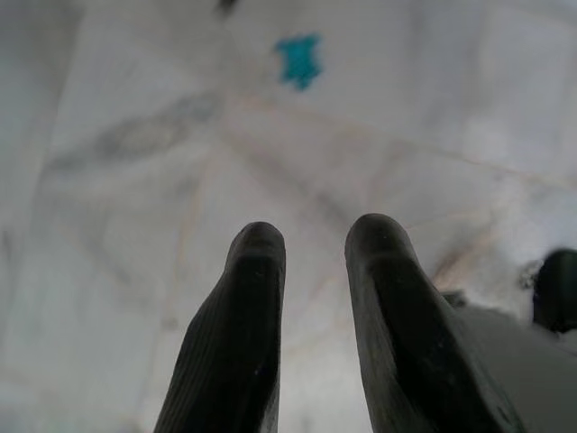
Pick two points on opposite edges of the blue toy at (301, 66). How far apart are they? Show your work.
Real span: about 9.4 cm
Endpoints: (296, 37), (306, 88)
Span in the image = sqrt((306 - 296)^2 + (88 - 37)^2) = 52 px
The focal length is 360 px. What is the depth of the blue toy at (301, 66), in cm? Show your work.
Distance from the camera = focal length * real span / span in the image = 360 * 9.4 / 52 = 65.1 cm
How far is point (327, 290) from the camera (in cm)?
63.5
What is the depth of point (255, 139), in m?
0.650
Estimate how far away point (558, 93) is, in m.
0.590
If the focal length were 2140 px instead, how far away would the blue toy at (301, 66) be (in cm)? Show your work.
Distance from the camera = focal length * real span / span in the image = 2140 * 9.4 / 52 = 386.8 cm
